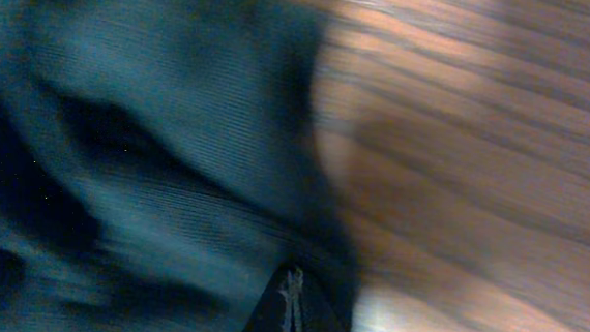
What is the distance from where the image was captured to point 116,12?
104 mm

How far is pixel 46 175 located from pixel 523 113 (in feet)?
0.488

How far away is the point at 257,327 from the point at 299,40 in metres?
0.074

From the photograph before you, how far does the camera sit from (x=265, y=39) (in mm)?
97

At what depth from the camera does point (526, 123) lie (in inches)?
3.44

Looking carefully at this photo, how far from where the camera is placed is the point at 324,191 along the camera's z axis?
9.9cm

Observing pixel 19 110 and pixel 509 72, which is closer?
pixel 509 72

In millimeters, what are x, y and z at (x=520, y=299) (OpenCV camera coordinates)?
(63, 37, 92)

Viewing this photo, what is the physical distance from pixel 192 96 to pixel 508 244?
0.328 ft

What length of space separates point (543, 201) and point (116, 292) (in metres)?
0.135

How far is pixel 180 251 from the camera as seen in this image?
0.107m

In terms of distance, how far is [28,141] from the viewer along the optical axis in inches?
4.47

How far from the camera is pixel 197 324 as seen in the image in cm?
11.0

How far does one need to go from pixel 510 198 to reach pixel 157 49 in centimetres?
11.0

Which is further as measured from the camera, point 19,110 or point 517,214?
point 19,110

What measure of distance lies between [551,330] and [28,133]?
17.3cm

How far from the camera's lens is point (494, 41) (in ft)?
0.284

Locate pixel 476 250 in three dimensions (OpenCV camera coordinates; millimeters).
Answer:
(51, 24, 93)

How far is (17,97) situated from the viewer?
112 millimetres

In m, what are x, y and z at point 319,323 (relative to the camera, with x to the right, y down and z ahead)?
(0.005, 0.030, 0.063)
